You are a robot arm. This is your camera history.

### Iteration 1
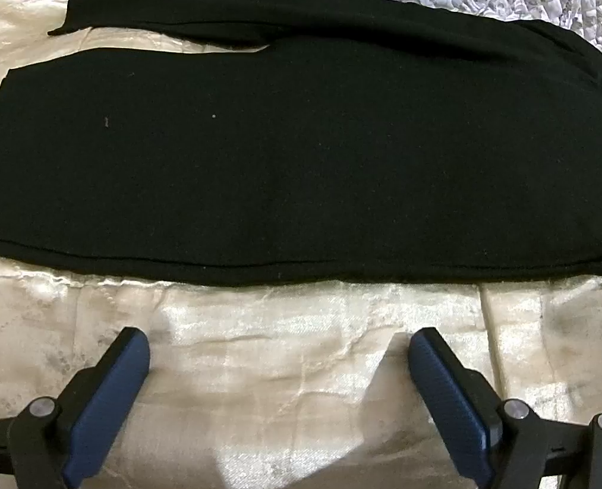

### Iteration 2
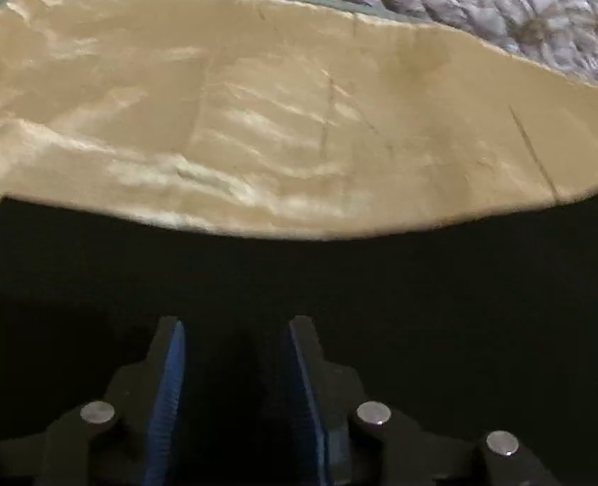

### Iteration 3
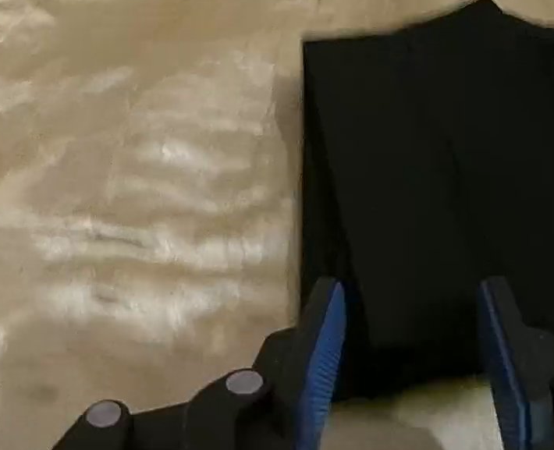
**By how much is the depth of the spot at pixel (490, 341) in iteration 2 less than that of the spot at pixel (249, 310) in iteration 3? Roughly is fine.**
3 cm

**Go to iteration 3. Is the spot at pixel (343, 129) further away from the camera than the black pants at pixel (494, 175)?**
yes

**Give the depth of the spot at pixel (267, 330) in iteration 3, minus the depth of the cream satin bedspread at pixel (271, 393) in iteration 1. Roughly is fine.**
8 cm

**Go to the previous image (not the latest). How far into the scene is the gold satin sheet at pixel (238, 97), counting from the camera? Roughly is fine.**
approx. 24 cm

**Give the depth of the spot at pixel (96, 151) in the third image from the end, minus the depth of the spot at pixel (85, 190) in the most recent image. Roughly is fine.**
-7 cm

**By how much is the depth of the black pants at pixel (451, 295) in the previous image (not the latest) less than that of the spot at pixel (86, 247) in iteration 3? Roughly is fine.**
4 cm

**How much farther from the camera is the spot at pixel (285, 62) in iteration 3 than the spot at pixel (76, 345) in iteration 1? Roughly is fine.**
17 cm

